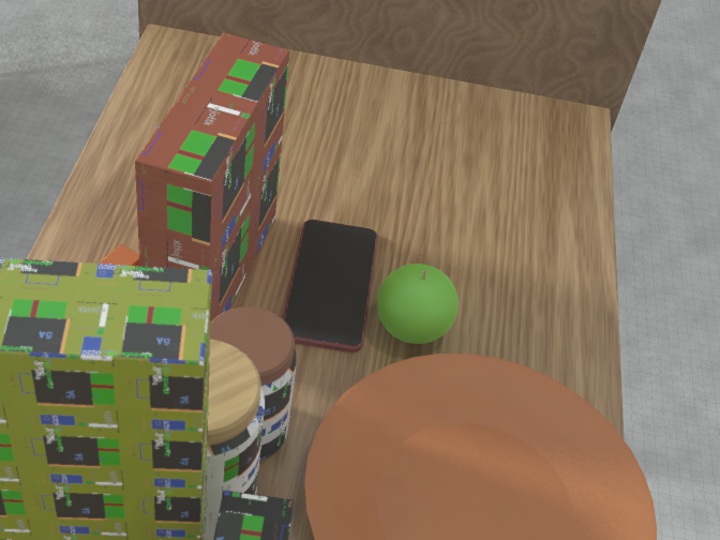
Seen from the camera, the box at 215,167 lies at a depth of 71.6 cm.
Seen from the camera, the phone at 331,285 lies at a depth of 90.0 cm.
Seen from the camera, the surface at 240,458 lies at a depth of 64.8 cm.
Seen from the camera, the surface at 285,374 lies at a depth of 72.3 cm.
Seen from the camera, the surface at 533,85 lies at a depth of 113.4 cm.
